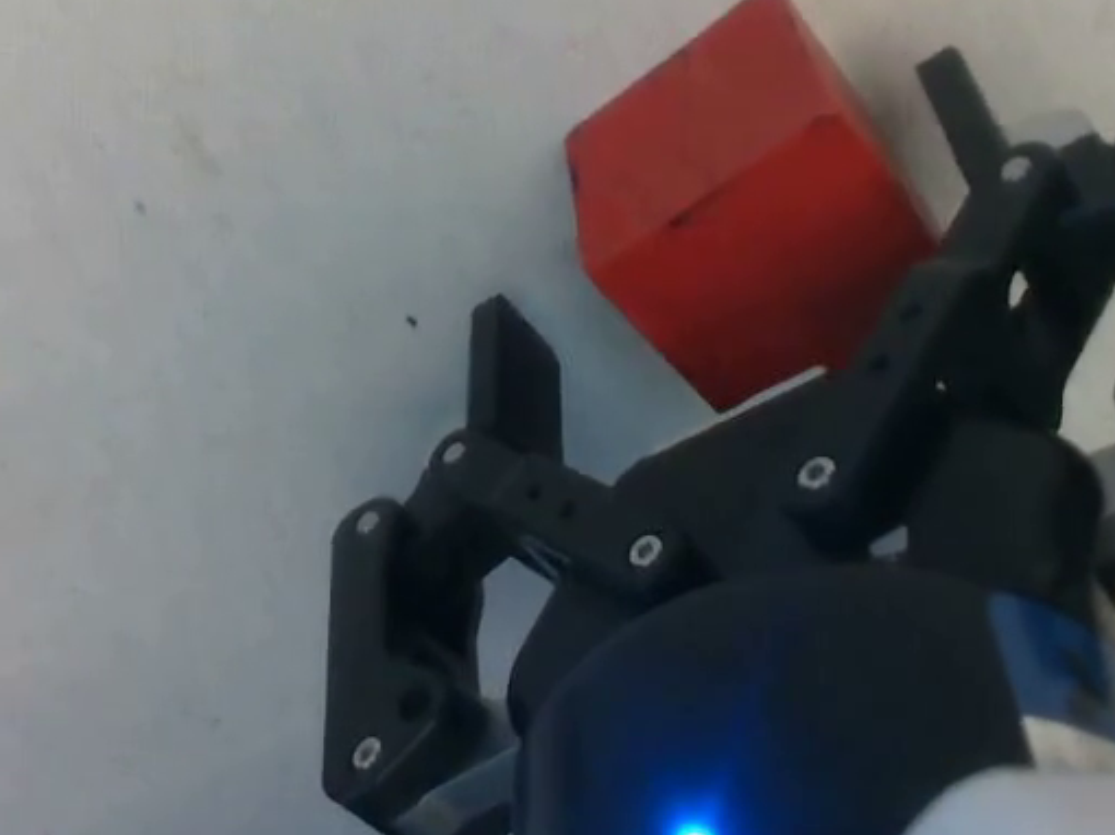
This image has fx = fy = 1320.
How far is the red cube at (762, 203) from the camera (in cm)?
21.0
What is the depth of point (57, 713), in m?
0.350
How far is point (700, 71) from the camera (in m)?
0.234
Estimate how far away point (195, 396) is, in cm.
28.9
